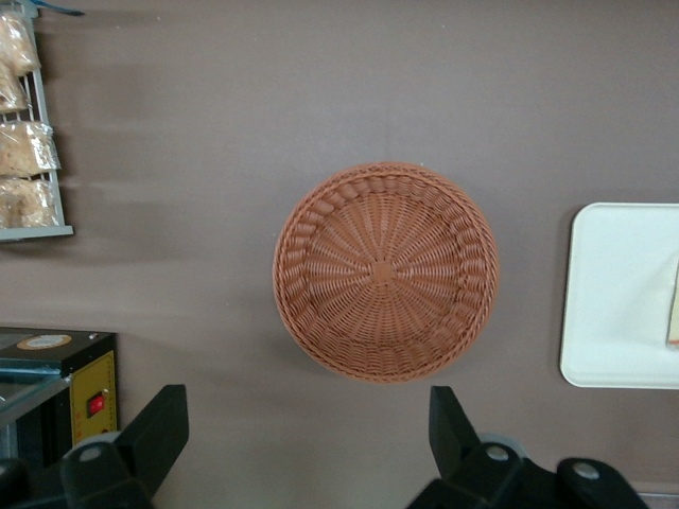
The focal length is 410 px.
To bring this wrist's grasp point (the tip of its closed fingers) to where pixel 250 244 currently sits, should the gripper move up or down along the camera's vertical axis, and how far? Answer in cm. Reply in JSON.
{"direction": "up", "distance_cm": 7.5}

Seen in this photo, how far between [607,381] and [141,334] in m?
0.693

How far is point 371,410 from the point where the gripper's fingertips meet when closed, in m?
0.490

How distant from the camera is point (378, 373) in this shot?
560 millimetres

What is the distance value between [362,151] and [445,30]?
193 mm

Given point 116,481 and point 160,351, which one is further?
point 160,351

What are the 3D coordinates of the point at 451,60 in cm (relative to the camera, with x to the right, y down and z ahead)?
(14.7, -26.8, 55.1)

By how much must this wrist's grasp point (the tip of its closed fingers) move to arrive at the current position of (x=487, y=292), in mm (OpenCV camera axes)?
(201, -11, 371)

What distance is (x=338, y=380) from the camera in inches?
24.15

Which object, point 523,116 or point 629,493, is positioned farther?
point 523,116

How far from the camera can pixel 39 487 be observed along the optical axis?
0.099 m

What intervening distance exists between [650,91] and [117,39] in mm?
727

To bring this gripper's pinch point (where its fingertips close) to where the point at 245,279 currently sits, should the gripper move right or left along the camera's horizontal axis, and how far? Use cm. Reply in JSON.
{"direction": "left", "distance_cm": 12.9}

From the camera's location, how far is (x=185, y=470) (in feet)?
2.104

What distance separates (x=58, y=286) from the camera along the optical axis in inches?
24.05

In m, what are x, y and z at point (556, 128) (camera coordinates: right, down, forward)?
(0.292, -0.179, 0.558)

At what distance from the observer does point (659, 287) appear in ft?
1.897

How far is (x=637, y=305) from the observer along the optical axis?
0.583 meters

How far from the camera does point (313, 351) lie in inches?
21.87

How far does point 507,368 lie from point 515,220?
21.7cm

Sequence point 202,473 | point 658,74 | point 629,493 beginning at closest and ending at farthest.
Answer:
point 629,493 < point 658,74 < point 202,473

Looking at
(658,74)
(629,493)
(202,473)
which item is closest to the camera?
(629,493)

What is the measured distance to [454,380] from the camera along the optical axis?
1.992 feet

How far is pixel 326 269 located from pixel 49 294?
0.420m

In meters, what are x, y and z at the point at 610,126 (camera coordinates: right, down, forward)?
(0.364, -0.181, 0.555)

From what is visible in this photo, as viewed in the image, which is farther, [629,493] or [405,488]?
[405,488]

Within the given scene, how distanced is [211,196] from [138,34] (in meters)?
0.240
